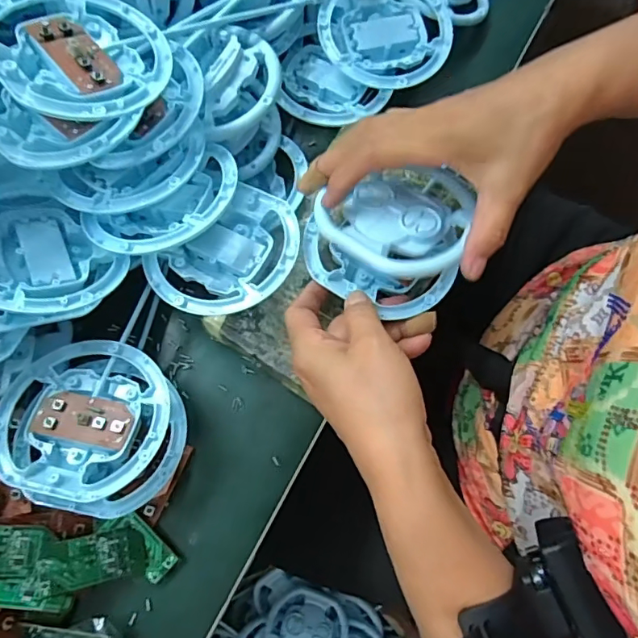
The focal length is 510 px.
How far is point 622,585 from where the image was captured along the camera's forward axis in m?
0.19

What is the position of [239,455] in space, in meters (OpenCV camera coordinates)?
(-0.056, 0.096, 0.355)

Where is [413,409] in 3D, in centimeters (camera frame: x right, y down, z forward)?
(4.9, 4.8, 26.8)

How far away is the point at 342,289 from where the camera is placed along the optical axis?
0.34m

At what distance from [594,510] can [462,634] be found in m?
0.09

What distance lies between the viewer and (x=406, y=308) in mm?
338

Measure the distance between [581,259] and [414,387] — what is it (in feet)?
0.88

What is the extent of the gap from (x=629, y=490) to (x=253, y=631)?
629 millimetres

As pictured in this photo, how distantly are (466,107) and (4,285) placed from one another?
286mm

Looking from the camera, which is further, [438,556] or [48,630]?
[48,630]

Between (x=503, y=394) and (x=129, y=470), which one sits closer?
(x=129, y=470)

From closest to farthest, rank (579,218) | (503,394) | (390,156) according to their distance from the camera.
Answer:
(390,156), (503,394), (579,218)

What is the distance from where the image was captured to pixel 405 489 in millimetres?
254

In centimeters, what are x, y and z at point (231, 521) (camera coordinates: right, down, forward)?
(-6.0, 13.8, 34.5)

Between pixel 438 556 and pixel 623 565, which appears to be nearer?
pixel 623 565

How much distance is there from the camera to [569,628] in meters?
0.25

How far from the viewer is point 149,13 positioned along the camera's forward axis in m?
0.34

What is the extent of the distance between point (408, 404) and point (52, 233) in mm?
254

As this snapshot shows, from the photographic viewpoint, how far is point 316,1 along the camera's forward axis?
405 millimetres

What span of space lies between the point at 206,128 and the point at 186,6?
9.6 cm

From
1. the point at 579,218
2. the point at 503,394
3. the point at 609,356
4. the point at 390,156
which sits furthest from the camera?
the point at 579,218

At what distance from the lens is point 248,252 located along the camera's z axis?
0.35m

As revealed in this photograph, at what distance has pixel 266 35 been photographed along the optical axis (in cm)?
39.7
